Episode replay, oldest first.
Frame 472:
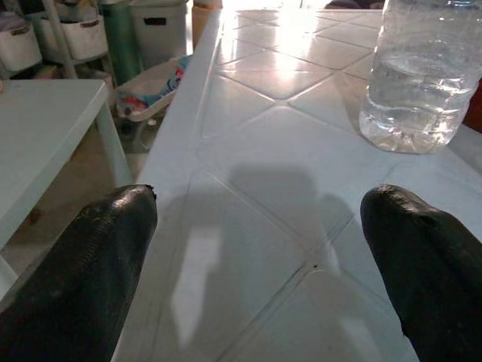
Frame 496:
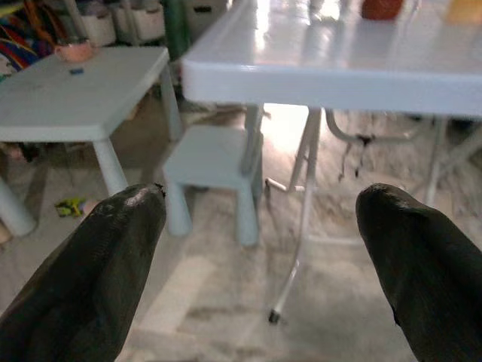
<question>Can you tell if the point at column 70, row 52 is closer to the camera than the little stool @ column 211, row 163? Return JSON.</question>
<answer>{"value": false}</answer>
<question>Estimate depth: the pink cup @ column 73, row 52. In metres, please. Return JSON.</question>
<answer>{"value_m": 1.134}</answer>
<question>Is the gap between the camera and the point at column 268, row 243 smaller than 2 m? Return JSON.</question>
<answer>{"value": true}</answer>
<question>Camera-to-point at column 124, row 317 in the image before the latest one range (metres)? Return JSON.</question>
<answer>{"value_m": 0.082}</answer>
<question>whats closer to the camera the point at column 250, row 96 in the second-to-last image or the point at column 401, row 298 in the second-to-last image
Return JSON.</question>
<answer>{"value": "point at column 401, row 298 in the second-to-last image"}</answer>
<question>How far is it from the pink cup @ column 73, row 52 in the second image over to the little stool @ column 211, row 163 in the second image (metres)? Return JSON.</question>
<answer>{"value_m": 0.726}</answer>
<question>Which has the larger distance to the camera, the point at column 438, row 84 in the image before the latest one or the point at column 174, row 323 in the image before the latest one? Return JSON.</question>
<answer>{"value": "point at column 438, row 84 in the image before the latest one"}</answer>
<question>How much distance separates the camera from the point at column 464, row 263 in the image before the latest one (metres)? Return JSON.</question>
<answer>{"value_m": 0.061}</answer>
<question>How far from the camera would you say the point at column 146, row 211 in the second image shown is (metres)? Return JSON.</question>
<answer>{"value_m": 0.084}</answer>
